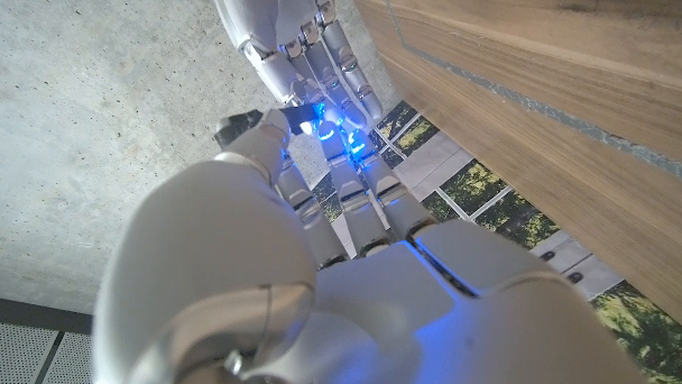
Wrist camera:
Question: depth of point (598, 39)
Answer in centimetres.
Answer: 22cm

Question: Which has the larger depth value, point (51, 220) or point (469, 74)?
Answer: point (51, 220)

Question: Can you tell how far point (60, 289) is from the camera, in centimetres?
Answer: 92cm

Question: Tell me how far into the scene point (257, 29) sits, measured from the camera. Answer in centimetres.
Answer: 17cm

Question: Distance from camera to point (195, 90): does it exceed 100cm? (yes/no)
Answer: no

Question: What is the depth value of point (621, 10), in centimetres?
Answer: 19cm

